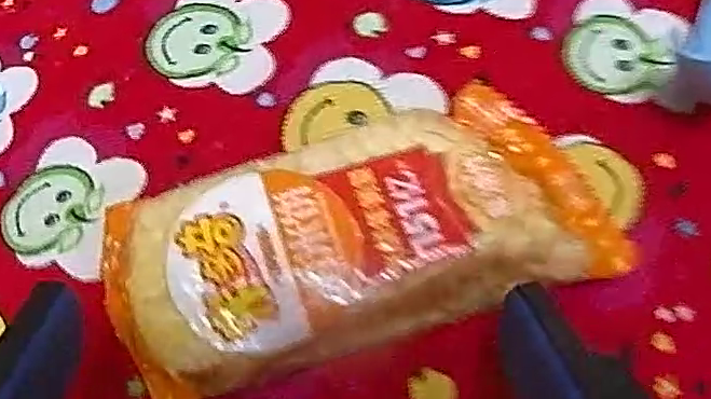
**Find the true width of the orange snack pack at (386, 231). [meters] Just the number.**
0.041

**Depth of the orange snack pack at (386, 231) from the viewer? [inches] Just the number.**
4.7

